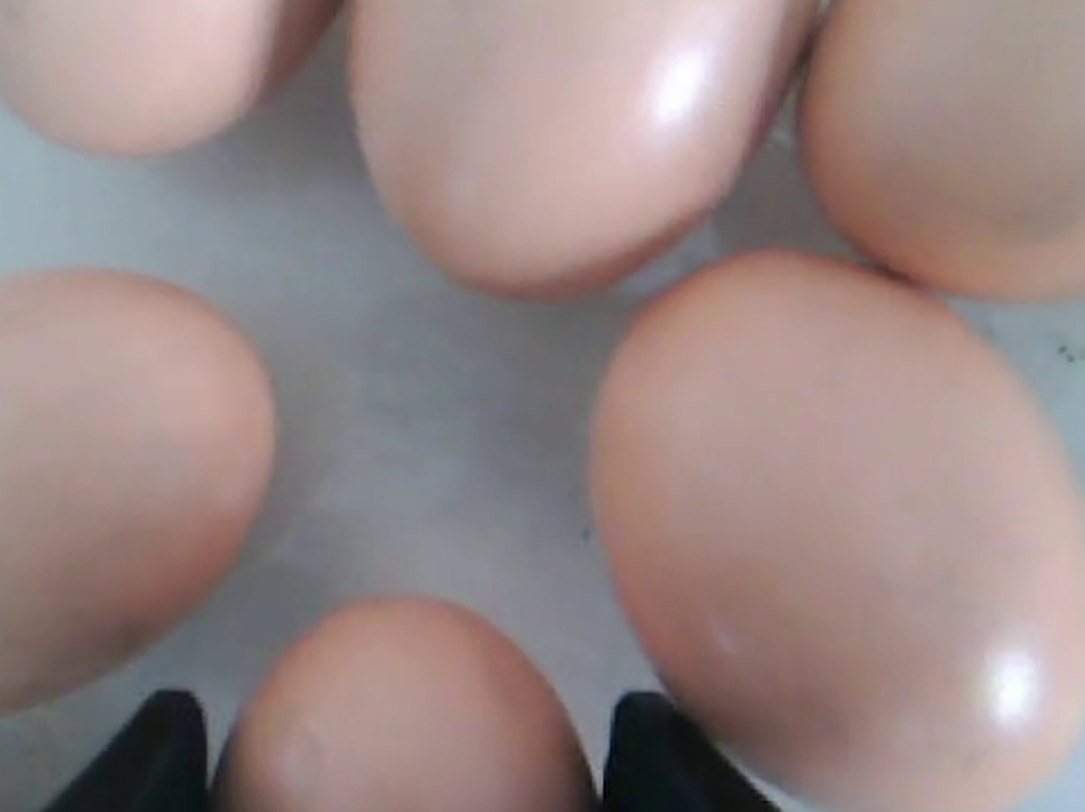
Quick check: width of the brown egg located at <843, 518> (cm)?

~4.0 cm

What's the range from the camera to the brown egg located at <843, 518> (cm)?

~9.2 cm

